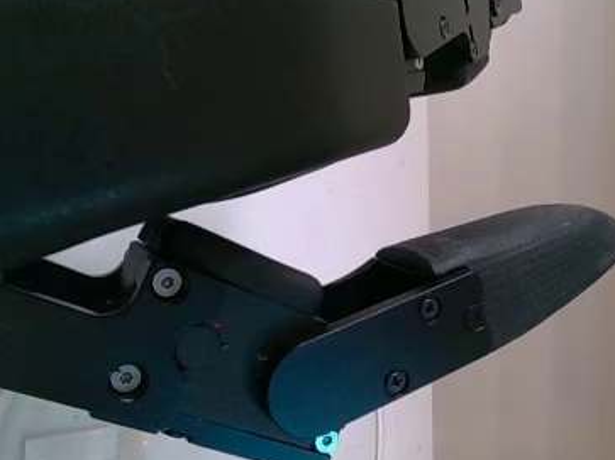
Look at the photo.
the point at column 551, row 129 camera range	51.0 cm.
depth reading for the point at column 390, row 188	43.8 cm.
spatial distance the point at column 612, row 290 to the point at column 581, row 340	4.7 cm.
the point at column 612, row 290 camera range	50.6 cm.
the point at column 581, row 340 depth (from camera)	51.6 cm.
